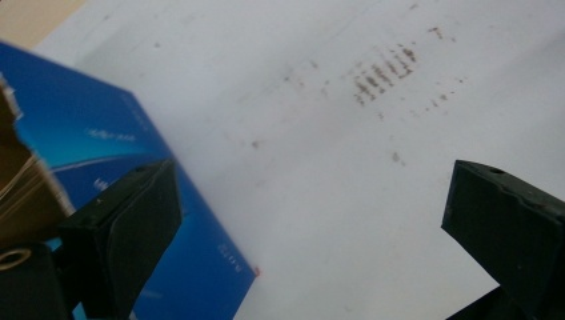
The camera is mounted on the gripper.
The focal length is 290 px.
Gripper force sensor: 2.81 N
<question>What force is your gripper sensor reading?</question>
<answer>My gripper force sensor is reading 2.81 N.</answer>
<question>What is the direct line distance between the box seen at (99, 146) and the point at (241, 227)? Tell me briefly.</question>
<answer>Estimated: 15.9 cm.</answer>
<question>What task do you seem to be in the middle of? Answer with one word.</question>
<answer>Grasping</answer>
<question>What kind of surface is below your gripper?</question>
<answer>A white, scuffed flat surface</answer>
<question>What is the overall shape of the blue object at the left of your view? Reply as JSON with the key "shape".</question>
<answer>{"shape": "rectangular"}</answer>
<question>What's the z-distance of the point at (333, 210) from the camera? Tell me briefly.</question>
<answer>30.0 cm.</answer>
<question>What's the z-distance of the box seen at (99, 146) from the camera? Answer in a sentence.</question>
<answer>It's 20.8 cm away.</answer>
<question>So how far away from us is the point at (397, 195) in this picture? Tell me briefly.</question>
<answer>Approximately 29.2 cm.</answer>
